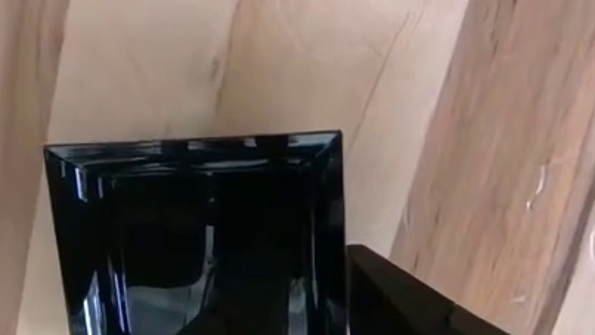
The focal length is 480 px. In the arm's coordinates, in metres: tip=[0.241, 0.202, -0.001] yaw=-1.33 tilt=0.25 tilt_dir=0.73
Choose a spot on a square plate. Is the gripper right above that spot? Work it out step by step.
Square plate: pixel (201, 261)
Going straight down, the gripper lands at: (321, 261)
Error right in the image ≈ -0.026 m
Error up in the image ≈ 0.001 m
Image right, in the arm's axes = (cos(yaw), sin(yaw)) = (cos(-1.33), sin(-1.33)) = (0.238, -0.971)
Image up, in the arm's axes = (-sin(yaw), cos(yaw)) = (0.971, 0.238)
Move = error right × image right + error up × image up = -0.026 × (0.238, -0.971) + 0.001 × (0.971, 0.238) = (-0.005, 0.025) m
Goal = tip + move = (0.241, 0.202) + (-0.005, 0.025) = (0.236, 0.227) m
Length of the move = √((-0.005)² + 0.025²) = 0.025 m
Lined up (within 0.02 m)? 0.025 ≥ 0.02, so no
